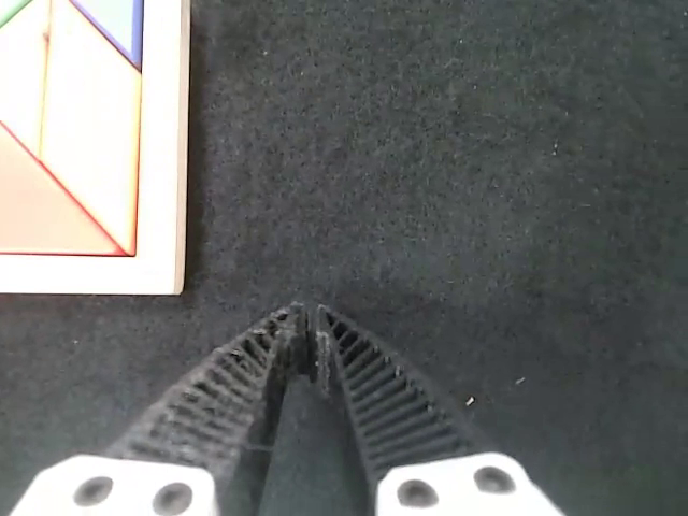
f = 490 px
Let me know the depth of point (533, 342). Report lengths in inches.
5.2 inches
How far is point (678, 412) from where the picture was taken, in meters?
0.132 meters
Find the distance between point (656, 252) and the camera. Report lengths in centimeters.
13.6 centimeters
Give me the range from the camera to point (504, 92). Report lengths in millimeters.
139 millimeters
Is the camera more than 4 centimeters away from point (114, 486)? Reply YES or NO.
YES
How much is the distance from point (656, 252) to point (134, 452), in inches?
5.4 inches
